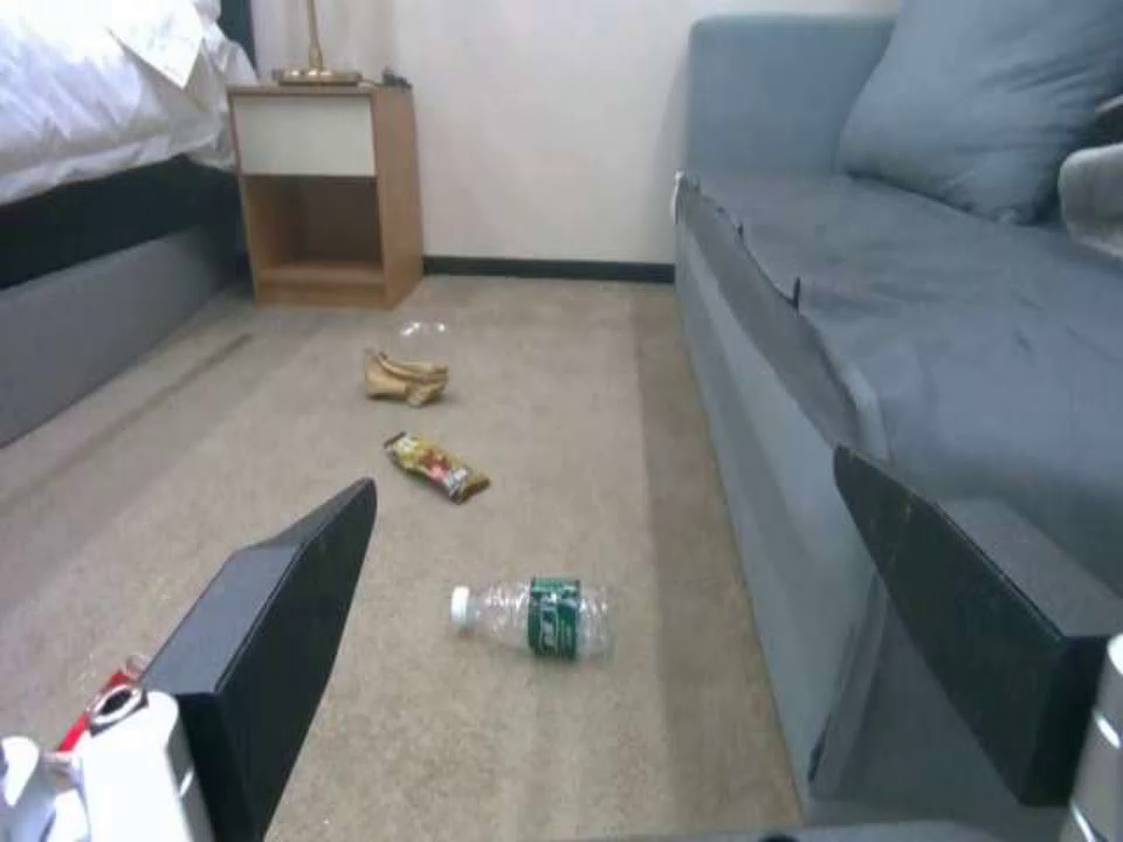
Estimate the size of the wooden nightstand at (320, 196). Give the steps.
Physical size ~ 48.1 cm
Edges: (242, 201), (418, 190)
Apparent size = sqrt((418 - 242)**2 + (201 - 190)**2) = 176 px
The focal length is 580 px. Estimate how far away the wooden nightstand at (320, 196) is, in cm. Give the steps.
Distance = focal length * physical size / apparent size = 580 * 48.1 / 176 = 158.5 cm
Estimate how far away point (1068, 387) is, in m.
0.383
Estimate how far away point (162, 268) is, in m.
1.388
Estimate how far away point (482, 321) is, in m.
1.558
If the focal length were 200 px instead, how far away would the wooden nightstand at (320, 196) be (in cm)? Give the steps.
Distance = focal length * physical size / apparent size = 200 * 48.1 / 176 = 54.7 cm
